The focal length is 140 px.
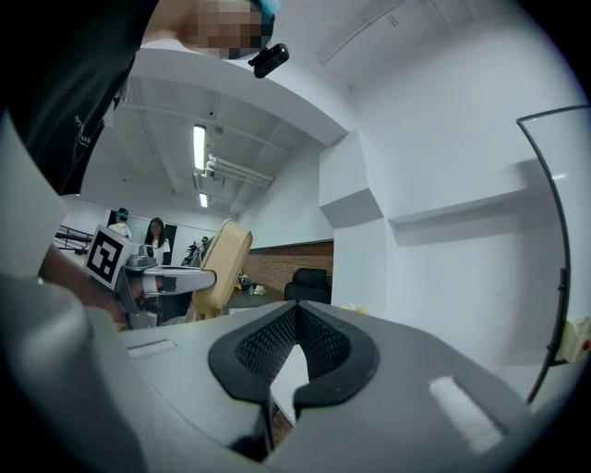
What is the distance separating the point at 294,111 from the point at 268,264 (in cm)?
230.3

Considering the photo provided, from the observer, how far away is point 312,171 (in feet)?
5.036

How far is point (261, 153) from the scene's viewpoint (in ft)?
7.660

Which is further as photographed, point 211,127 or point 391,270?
point 211,127

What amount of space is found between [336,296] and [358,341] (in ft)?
3.140

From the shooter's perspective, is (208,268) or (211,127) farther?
(211,127)

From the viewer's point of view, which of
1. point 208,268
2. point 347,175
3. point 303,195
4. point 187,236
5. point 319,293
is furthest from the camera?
point 187,236

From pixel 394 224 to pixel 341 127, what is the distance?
756mm

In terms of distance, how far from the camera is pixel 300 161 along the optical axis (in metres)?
1.842

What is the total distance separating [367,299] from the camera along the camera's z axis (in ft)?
2.316

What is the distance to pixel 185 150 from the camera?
236.0cm

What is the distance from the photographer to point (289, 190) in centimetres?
195.3

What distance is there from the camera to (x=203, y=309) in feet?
0.596

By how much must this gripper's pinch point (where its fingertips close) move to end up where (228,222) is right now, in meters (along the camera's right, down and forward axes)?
(-0.112, -0.071, 0.117)

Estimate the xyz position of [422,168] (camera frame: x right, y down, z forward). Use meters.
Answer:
(0.661, -0.341, 0.561)

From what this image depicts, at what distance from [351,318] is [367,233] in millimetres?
815

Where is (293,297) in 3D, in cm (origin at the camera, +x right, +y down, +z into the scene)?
(-4.8, 59.6, 120.4)

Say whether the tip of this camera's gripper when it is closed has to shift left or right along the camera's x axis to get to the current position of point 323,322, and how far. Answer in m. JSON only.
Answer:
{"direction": "right", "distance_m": 0.021}

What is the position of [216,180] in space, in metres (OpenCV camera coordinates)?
(-1.952, -1.239, 2.948)

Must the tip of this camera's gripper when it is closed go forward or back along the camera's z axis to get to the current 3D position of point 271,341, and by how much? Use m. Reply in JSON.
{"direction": "back", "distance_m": 0.039}

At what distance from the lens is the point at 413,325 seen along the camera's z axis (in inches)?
22.88

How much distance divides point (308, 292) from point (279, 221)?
3.878 feet

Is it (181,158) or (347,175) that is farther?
(181,158)

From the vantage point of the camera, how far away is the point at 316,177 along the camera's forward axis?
144.4cm

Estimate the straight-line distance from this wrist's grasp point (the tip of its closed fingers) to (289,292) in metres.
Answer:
1.250

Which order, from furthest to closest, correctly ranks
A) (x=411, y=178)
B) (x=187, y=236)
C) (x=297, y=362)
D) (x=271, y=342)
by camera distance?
(x=187, y=236), (x=411, y=178), (x=297, y=362), (x=271, y=342)

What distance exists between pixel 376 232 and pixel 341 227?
27.7cm
